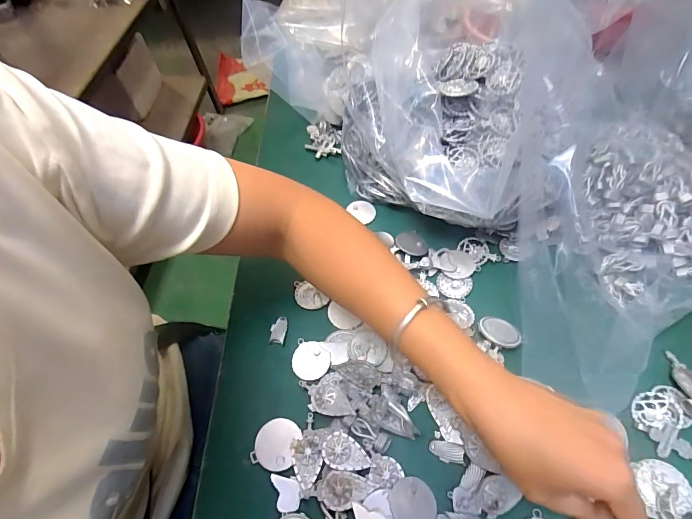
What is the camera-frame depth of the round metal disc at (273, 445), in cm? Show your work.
Edges: (285, 418), (267, 470)
True size across the line of sight ≈ 4.7 cm
Apparent size = √((285 − 267)² + (470 − 418)²) = 55 px
Focal length ≈ 380 px
Distance = focal length × true size ÷ apparent size = 380 × 4.7 ÷ 55 = 32.5 cm
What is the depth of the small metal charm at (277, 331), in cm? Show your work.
Edges: (281, 316), (277, 344)
True size across the line of sight ≈ 2.8 cm
Apparent size = √((281 − 277)² + (344 − 316)²) = 28 px
Distance = focal length × true size ÷ apparent size = 380 × 2.8 ÷ 28 = 38.0 cm
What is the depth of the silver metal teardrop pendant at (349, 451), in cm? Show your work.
Edges: (323, 458), (369, 458)
True size across the line of sight ≈ 3.9 cm
Apparent size = 369 − 323 = 46 px
Distance = focal length × true size ÷ apparent size = 380 × 3.9 ÷ 46 = 32.2 cm
